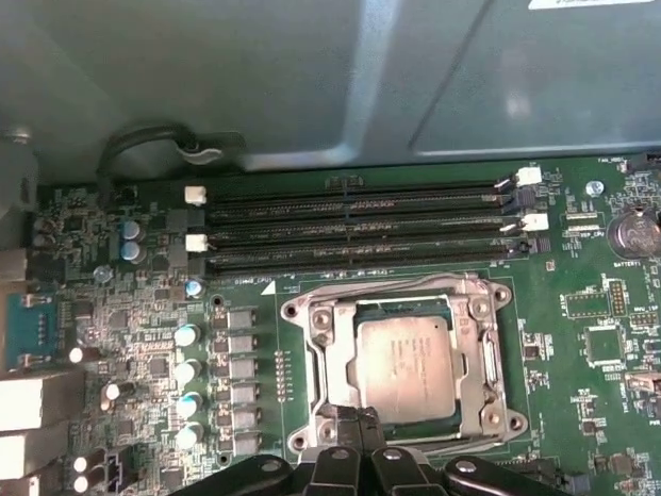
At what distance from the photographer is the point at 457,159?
0.645ft

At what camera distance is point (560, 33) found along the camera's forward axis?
111 mm

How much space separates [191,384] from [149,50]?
5.11 inches

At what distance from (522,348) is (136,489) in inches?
6.91

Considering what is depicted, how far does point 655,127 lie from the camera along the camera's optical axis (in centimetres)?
17.9

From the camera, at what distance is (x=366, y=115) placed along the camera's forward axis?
0.152 meters

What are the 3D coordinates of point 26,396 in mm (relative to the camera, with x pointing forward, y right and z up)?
(148, -109, -53)

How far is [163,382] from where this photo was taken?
0.585ft

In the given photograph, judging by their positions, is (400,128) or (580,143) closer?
(400,128)

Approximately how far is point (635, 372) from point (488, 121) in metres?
0.131

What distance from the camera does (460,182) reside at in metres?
0.193

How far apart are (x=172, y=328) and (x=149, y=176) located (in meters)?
0.069

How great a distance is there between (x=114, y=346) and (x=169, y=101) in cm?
10.8

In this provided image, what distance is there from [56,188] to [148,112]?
8.2 cm

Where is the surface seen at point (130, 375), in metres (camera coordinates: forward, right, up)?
(0.178, -0.086, -0.055)

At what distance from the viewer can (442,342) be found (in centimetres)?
17.6

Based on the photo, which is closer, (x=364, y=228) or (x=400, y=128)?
(x=400, y=128)

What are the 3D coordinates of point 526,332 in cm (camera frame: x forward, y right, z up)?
(18.7, 8.8, -3.8)

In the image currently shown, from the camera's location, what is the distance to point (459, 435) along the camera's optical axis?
174mm

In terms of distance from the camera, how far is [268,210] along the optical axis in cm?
18.9
